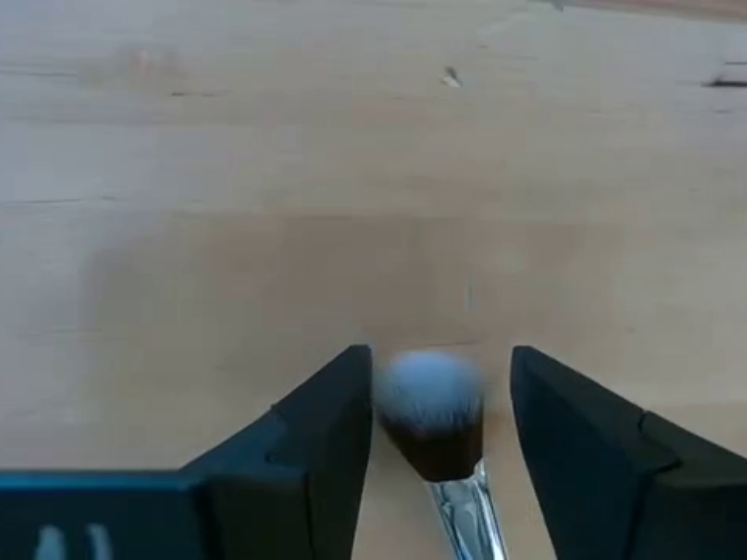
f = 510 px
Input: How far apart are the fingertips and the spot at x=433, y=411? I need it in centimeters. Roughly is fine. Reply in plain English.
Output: 1 centimetre away.
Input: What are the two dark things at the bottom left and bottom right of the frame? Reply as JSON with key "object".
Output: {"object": "gripper fingers"}
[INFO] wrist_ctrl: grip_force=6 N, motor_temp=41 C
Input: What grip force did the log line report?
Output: The log reported a grip force of 6 N.
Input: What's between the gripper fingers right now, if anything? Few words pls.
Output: a brush with pale-tipped bristles
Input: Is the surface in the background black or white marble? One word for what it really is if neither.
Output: Wood
